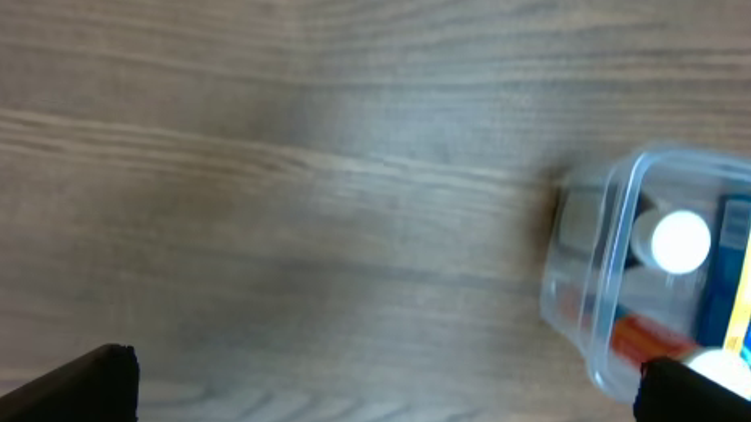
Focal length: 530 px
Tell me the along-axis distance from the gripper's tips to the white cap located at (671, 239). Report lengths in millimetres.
approx. 139 mm

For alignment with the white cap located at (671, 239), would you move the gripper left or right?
right

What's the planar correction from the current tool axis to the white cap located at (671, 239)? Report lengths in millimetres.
right: 134 mm; down: 56 mm

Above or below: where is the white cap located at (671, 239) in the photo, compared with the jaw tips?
above

